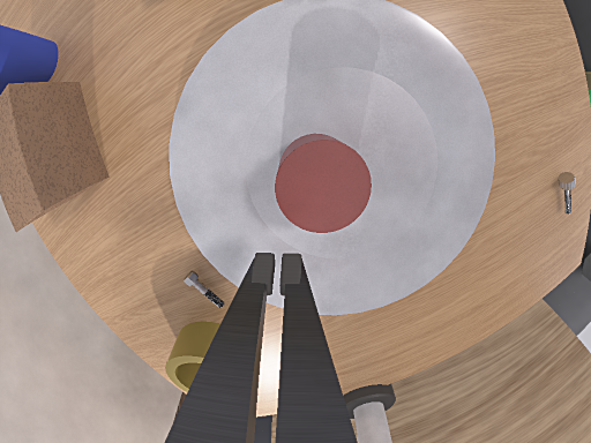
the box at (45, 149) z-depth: 111 mm.
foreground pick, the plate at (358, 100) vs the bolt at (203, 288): The plate.
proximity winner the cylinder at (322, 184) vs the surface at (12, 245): The cylinder at (322, 184).
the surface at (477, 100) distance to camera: 147 mm.
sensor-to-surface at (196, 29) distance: 139 mm.
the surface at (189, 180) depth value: 172 mm.
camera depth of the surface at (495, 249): 218 mm.
